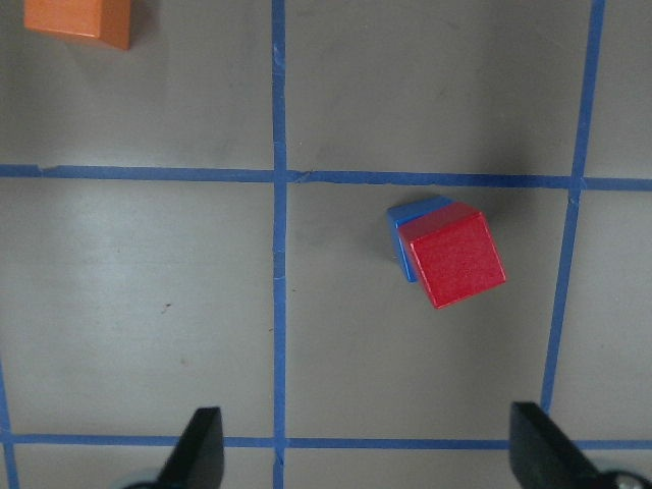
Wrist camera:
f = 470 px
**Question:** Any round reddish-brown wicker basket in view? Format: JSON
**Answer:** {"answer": false}

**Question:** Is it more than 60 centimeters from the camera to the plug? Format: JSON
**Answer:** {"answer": null}

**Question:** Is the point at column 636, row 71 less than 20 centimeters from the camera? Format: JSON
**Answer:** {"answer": false}

